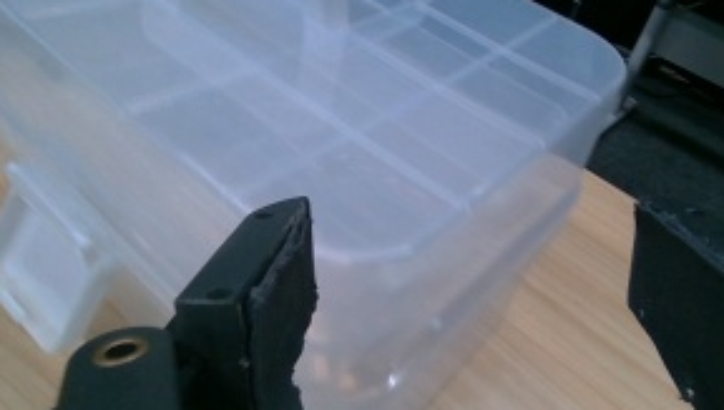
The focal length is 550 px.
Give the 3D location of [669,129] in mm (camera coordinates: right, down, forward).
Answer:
(983, -241, 1637)

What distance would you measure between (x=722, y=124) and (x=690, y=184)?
40.2cm

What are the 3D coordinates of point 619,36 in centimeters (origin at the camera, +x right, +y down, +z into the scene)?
(93.9, -61.5, 188.2)

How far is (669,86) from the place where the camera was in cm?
181.2

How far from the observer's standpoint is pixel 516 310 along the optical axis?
1.119 feet

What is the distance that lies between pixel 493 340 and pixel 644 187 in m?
1.332

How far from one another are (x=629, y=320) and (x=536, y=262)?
7.1 cm

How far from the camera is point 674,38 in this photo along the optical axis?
140.1 cm

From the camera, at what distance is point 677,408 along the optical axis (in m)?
0.301

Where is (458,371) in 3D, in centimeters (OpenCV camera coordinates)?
(5.6, 9.4, 30.8)

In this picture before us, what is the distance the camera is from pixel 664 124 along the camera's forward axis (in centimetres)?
165.7

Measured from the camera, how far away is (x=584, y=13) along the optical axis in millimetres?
1922

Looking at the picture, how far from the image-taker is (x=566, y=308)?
1.134 ft

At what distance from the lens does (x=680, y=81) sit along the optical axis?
1796 mm

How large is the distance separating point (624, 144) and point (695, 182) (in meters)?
0.225

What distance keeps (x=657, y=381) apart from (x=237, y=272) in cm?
32.1

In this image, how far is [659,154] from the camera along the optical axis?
1.548 meters
